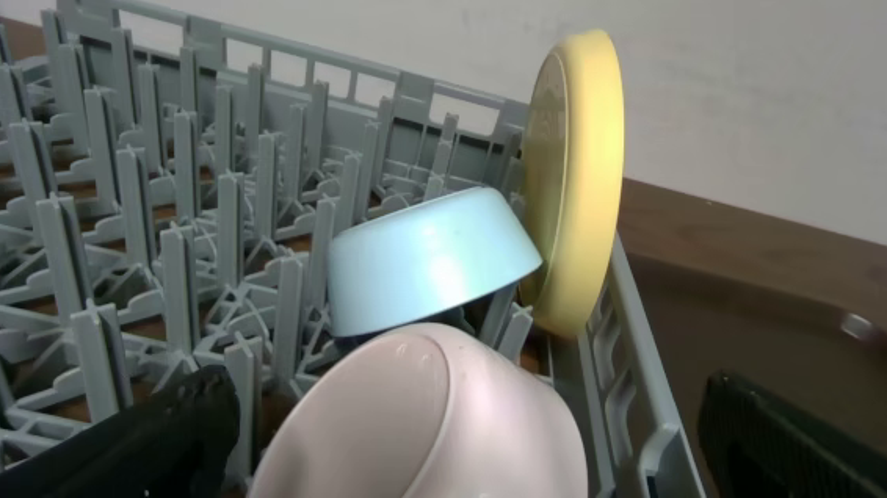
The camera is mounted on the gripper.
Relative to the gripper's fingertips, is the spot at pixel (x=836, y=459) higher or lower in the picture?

lower

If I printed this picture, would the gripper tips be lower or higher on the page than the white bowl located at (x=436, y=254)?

lower

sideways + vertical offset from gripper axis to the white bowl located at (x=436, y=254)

1.1 centimeters left, then 4.5 centimeters down

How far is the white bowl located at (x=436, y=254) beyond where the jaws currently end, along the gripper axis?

13.0 centimeters

